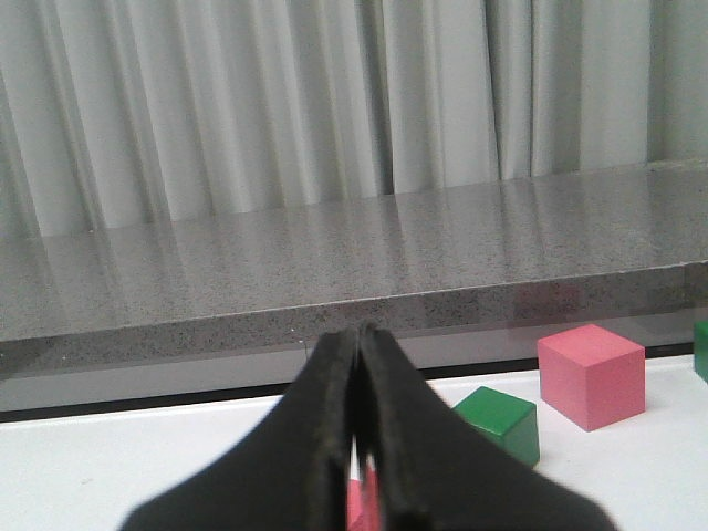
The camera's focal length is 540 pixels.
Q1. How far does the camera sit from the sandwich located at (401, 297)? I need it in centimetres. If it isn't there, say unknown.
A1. unknown

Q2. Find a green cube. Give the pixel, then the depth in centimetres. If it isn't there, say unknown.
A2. (500, 420), 40.1 centimeters

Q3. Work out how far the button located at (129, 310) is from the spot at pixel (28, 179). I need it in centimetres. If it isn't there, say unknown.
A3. unknown

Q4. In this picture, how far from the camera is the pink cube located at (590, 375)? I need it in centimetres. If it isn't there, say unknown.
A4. 43.8 centimeters.

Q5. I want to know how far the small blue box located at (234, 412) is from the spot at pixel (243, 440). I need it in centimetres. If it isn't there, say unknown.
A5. unknown

